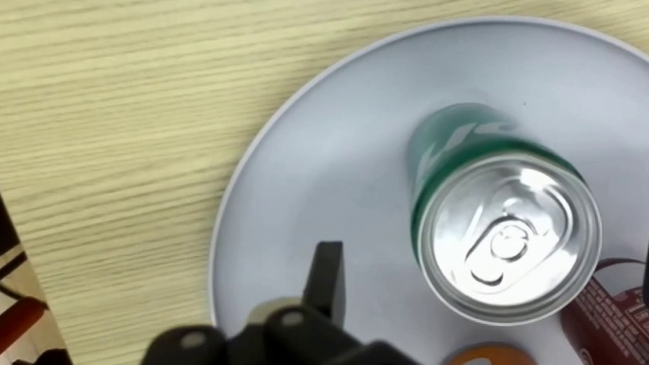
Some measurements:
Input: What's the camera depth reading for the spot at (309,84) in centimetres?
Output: 24.2 cm
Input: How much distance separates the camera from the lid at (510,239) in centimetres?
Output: 15.8 cm
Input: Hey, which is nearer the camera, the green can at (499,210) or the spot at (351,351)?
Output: the spot at (351,351)
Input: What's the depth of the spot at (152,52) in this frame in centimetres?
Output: 26.2 cm
